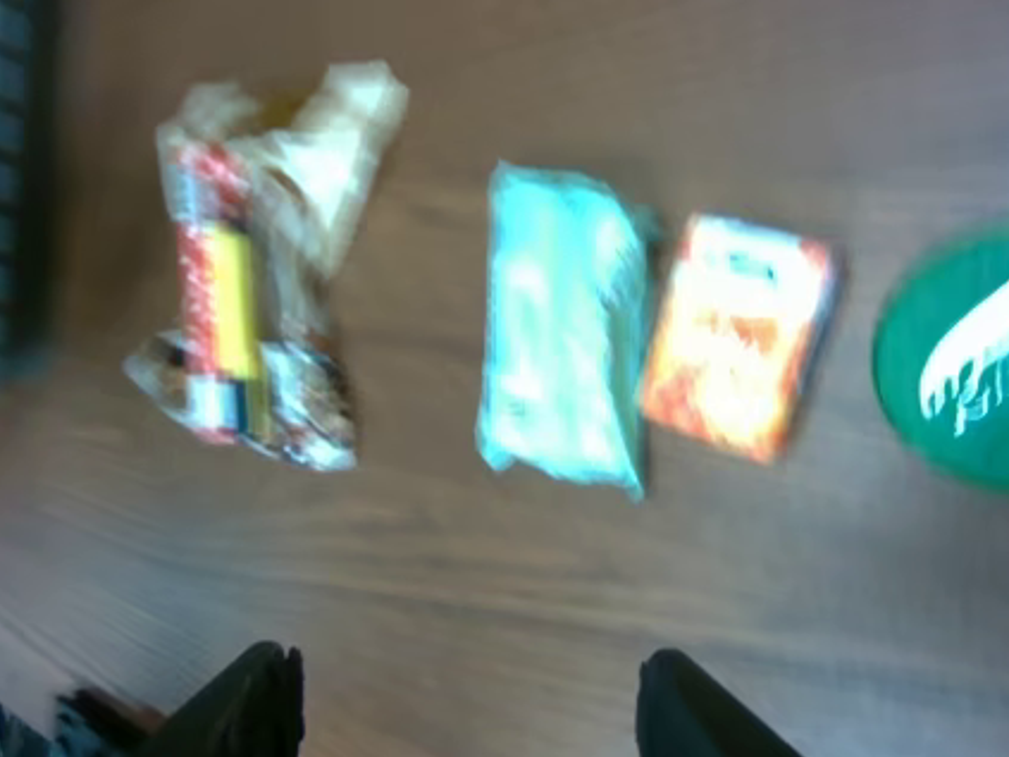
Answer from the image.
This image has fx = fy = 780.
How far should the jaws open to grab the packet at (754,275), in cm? Something like 5.5 cm.
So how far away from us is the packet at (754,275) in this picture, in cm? Approximately 27.5 cm.
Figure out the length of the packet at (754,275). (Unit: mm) 79 mm end to end.
